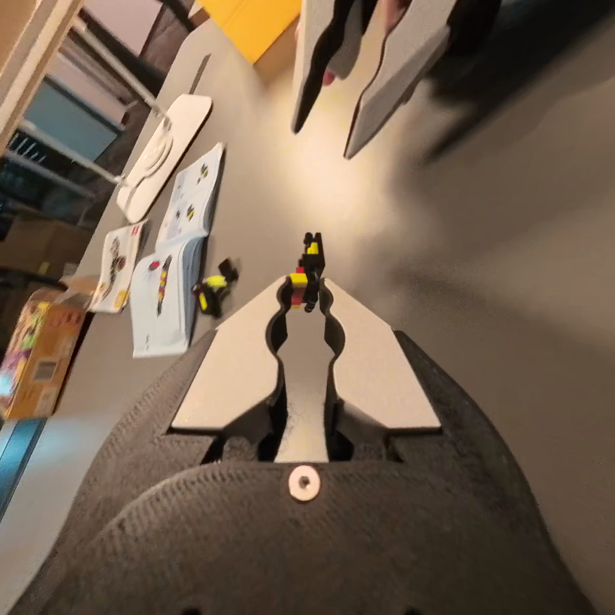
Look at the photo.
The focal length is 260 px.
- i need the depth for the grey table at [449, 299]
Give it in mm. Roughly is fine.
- 144 mm
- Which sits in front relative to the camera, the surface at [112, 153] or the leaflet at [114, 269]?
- The leaflet at [114, 269]
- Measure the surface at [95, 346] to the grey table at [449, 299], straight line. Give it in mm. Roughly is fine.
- 440 mm
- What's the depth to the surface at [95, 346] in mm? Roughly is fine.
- 363 mm
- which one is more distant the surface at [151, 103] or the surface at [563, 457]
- The surface at [151, 103]
